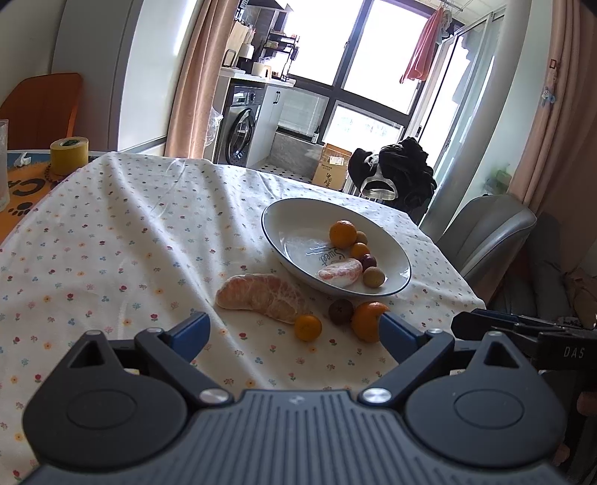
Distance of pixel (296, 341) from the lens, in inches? about 9.8 in
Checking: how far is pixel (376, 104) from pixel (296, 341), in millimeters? about 2811 mm
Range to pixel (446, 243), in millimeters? about 1250 mm
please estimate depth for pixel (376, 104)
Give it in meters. about 2.451 m
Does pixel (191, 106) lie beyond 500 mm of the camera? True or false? true
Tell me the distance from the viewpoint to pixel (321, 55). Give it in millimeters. about 2360 mm
